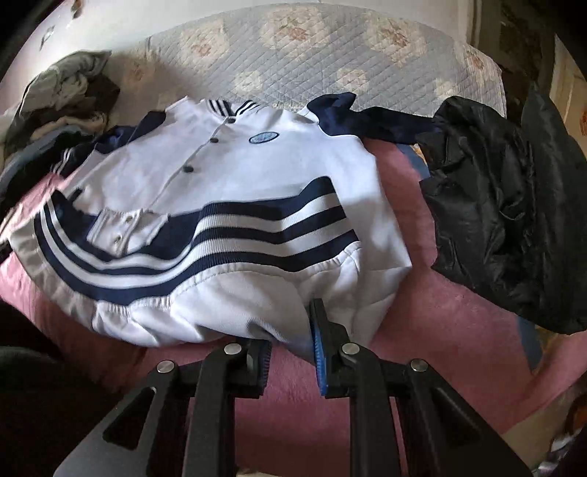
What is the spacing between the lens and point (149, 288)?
0.469 feet

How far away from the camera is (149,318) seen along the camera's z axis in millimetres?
127

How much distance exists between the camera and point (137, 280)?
15.1 cm

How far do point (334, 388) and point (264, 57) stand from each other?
0.726 meters

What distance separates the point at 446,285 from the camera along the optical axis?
176 millimetres

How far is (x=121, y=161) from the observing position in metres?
0.316

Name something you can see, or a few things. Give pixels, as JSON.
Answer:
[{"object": "black coat", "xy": [506, 205]}]

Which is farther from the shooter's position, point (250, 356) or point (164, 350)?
point (164, 350)

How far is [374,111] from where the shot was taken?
446 mm

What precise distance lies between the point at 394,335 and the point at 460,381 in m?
0.075

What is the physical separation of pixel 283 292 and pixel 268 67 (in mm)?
660

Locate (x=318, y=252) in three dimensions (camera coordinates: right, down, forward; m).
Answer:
(0.016, 0.003, 0.139)

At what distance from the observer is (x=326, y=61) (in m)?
0.464

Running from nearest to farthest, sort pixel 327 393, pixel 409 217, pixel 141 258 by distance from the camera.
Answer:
pixel 327 393
pixel 141 258
pixel 409 217

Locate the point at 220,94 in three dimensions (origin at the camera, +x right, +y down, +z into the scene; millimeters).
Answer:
(-219, -456, 533)

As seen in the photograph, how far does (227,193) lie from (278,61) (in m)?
0.509

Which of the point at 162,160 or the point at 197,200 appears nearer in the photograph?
the point at 197,200

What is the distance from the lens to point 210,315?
0.106 meters
